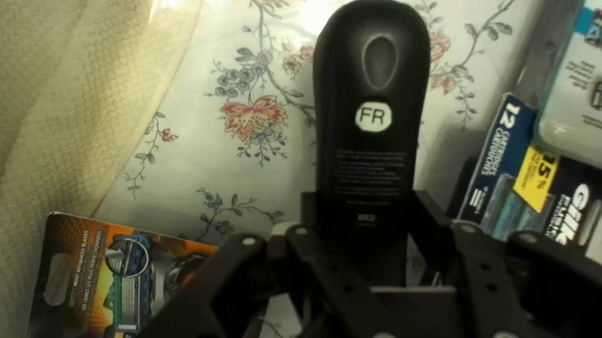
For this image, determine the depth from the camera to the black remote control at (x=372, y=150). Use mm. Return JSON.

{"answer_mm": 144}

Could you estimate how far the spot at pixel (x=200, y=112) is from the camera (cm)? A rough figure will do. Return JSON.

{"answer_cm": 21}

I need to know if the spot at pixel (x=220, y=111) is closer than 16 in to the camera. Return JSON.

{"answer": true}

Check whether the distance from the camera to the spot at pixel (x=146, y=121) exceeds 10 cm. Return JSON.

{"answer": true}

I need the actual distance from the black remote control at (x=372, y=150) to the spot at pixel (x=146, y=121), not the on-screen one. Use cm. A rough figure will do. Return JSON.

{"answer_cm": 14}

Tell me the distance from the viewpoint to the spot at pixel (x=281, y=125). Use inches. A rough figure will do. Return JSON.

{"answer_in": 8}

